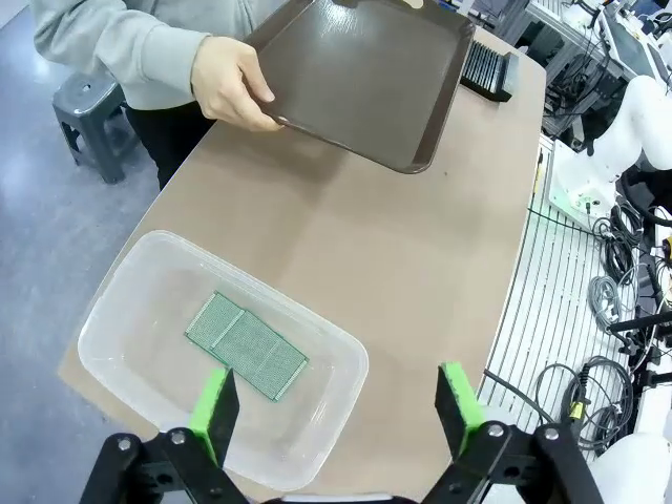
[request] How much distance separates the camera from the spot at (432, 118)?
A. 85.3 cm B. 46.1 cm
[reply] B
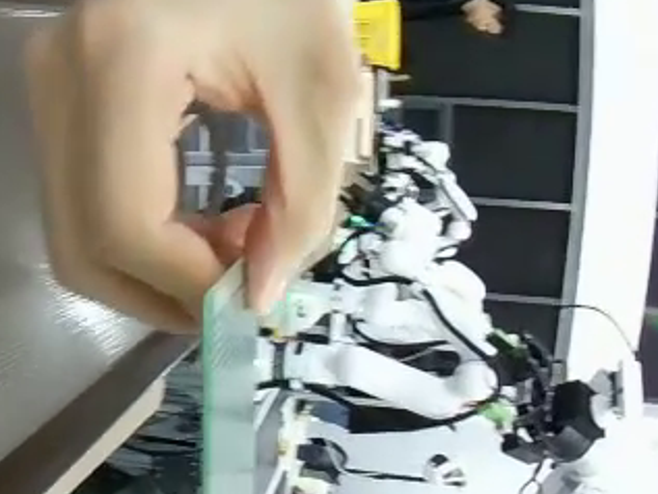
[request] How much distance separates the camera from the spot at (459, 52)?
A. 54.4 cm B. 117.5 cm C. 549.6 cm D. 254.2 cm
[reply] C
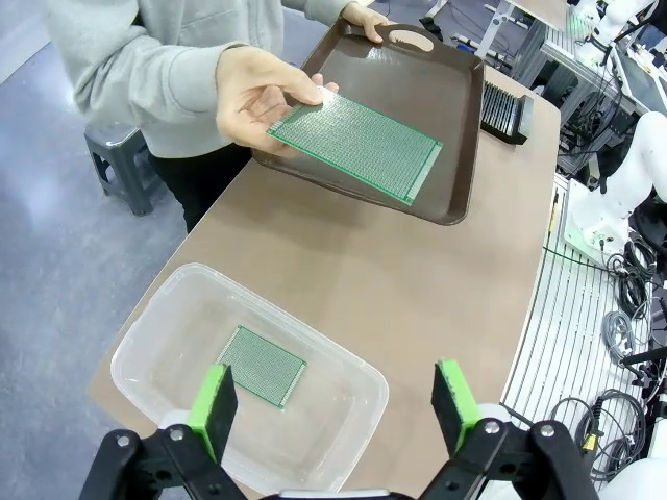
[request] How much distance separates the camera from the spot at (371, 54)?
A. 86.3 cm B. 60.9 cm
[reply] B
